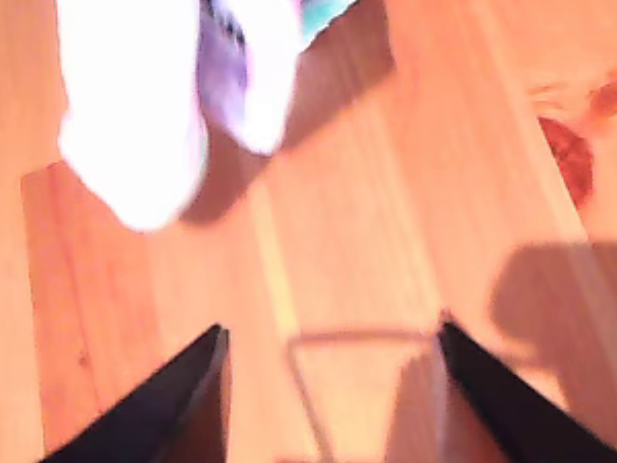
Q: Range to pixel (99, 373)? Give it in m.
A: 0.32 m
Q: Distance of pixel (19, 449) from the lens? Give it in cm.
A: 32 cm
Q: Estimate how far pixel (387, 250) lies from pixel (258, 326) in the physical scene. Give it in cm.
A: 5 cm
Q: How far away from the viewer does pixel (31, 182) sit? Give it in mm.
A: 358 mm
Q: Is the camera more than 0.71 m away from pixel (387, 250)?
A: nope
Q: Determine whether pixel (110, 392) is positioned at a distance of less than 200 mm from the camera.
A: nope
